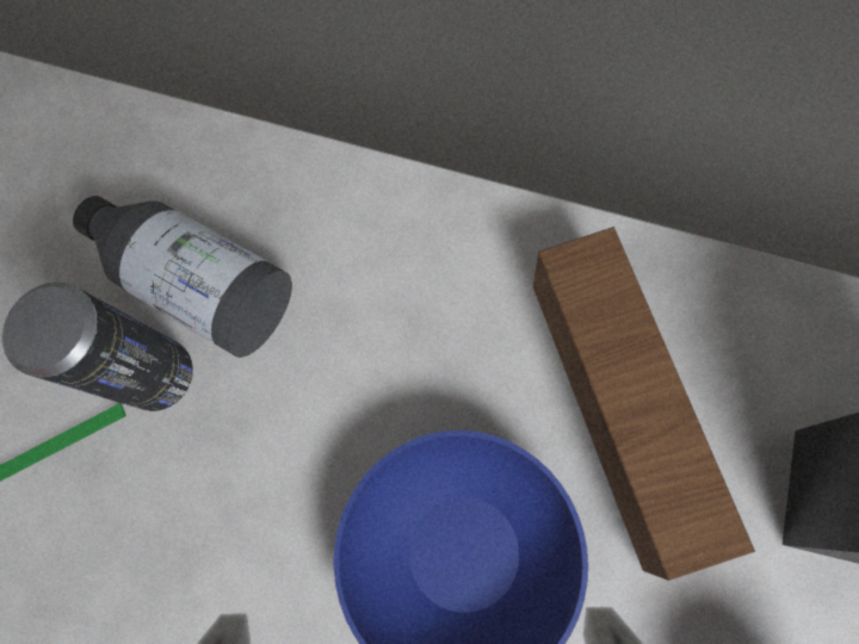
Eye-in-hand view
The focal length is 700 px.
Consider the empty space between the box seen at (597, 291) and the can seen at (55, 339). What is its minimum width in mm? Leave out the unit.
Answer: 247
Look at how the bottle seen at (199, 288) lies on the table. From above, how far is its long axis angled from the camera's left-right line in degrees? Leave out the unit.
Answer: 31
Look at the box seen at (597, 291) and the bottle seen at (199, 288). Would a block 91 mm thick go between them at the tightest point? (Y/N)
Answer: Y
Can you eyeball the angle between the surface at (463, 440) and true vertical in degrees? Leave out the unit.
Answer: 13
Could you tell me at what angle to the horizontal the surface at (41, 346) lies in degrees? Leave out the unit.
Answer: 0
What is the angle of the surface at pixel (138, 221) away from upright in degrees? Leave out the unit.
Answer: 72
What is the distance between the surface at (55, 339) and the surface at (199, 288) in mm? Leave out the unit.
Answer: 96
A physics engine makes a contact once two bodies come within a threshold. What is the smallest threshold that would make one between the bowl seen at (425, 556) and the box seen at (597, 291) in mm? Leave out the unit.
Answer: 31
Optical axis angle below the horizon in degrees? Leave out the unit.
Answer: 74
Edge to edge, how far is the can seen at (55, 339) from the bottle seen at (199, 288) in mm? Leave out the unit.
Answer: 12
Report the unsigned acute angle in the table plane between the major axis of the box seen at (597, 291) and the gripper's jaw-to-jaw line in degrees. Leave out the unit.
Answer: 73
